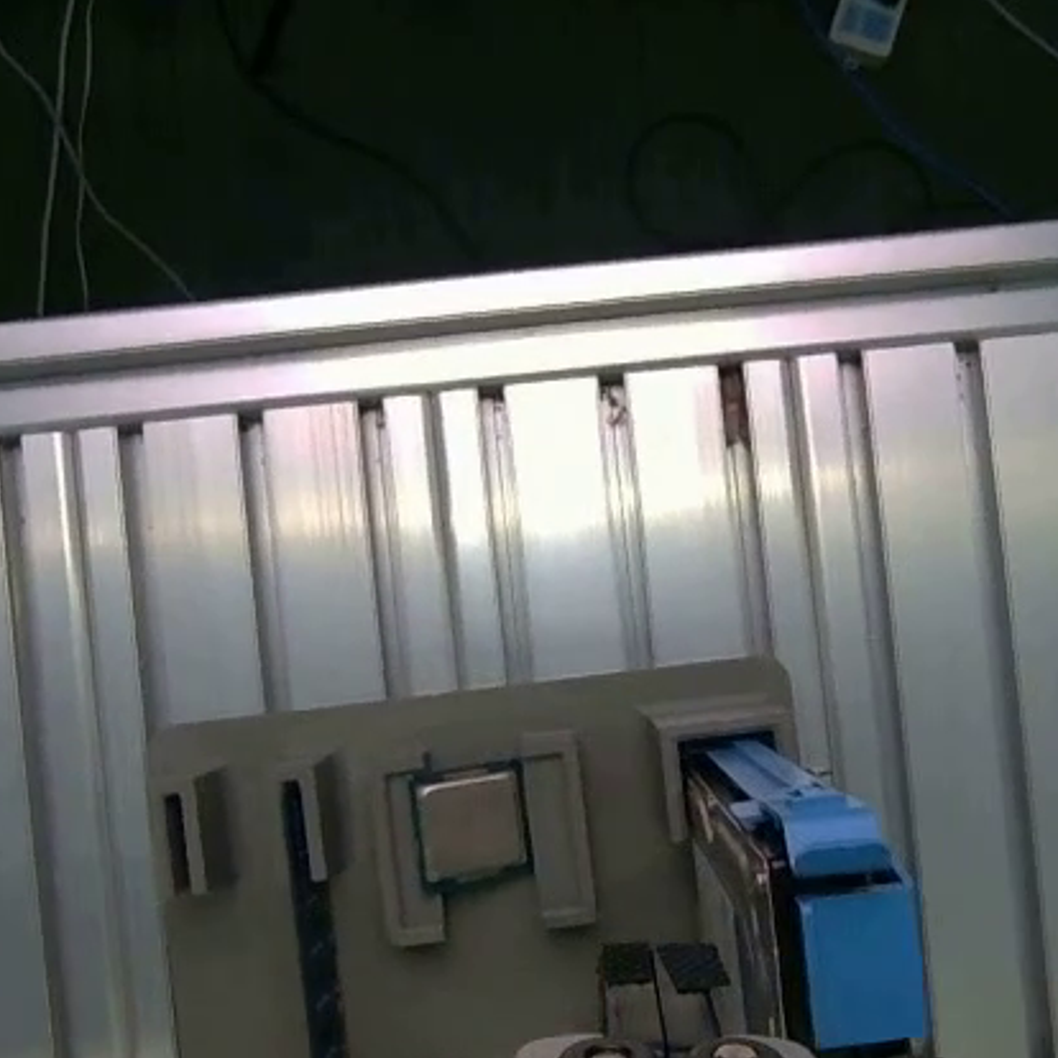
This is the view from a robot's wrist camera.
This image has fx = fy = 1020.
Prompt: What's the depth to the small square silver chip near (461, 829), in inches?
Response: It's 12.4 in away.

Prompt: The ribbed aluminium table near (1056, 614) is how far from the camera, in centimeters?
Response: Looks like 33.9 cm.

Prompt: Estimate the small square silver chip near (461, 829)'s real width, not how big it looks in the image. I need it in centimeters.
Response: Best guess: 3.1 cm.

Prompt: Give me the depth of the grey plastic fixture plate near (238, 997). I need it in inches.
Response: I'd estimate 12.7 in.

